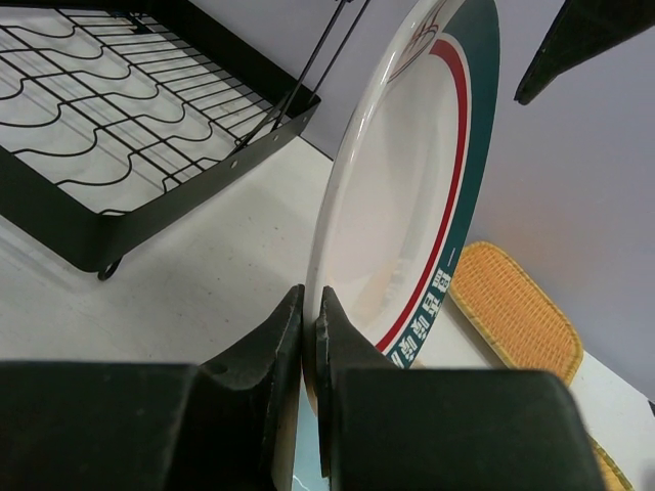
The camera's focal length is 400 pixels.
Tell me the distance from the camera to the spot at pixel (46, 163). Give it in centimetres.
=> Approximately 30.3 cm
From this vantage point, how far off is the spot at pixel (11, 231) (centimetres)?
=> Approximately 26.3 cm
From where this photo was taken, how far away is the spot at pixel (296, 179) (centimetres)?
=> Approximately 47.9 cm
How far back from the lens is the spot at pixel (612, 462) (centimetres)?
=> Approximately 40.0 cm
Does the spot at pixel (424, 307) appear closer to the camera than the spot at pixel (597, 410) in this picture?
=> Yes
What's the range from the camera to the spot at pixel (319, 336) (centimetres)?
=> Approximately 9.6 cm
